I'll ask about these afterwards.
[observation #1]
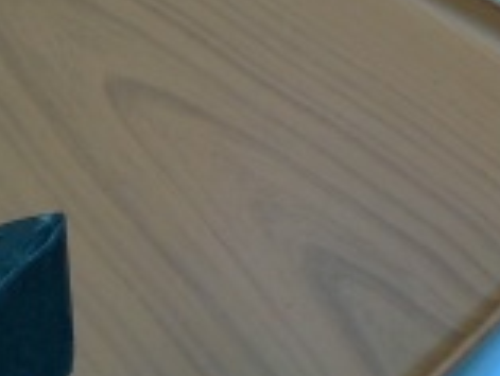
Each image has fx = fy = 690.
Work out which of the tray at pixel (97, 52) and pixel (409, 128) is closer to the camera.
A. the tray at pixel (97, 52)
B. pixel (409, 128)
B
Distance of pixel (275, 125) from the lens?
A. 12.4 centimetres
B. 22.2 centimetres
B
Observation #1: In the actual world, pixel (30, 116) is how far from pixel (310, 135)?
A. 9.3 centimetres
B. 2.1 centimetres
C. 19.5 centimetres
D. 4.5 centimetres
A
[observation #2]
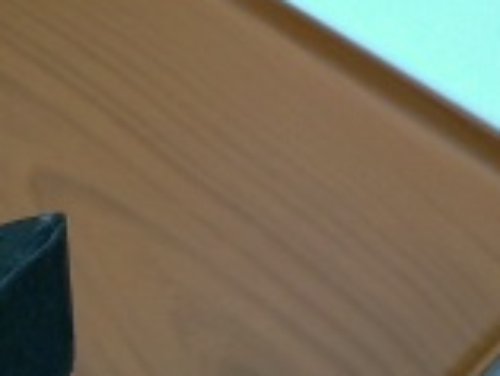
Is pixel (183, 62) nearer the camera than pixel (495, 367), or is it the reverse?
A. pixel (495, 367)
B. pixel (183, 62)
A
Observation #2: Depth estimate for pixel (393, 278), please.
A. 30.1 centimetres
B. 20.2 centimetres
B
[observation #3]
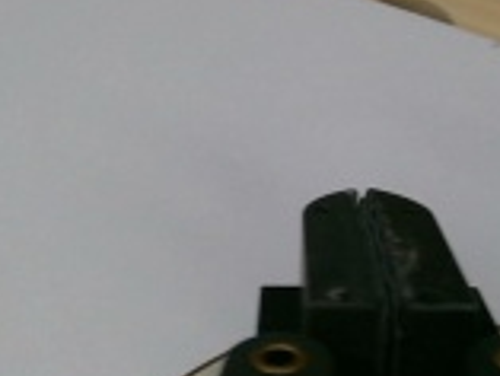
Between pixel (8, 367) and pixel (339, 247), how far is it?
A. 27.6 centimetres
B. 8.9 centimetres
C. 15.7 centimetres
C
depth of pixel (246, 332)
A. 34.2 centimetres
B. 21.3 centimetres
B
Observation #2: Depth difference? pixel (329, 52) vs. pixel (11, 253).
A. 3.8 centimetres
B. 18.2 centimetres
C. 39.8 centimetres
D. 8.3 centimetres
B
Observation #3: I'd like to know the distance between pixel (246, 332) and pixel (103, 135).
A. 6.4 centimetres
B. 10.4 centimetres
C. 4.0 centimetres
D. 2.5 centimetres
B
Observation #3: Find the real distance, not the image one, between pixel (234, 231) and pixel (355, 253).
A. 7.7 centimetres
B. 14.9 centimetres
B
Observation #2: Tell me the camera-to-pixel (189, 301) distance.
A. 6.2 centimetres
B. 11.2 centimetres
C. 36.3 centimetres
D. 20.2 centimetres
D
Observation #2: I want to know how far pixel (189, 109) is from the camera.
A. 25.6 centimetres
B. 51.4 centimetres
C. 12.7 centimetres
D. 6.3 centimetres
A
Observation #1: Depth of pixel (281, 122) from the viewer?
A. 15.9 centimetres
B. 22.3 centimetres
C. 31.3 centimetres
B
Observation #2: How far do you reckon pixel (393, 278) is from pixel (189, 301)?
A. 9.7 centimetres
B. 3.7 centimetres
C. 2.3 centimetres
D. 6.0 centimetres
D
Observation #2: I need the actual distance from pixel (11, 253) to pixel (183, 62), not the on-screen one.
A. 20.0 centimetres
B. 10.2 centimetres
A
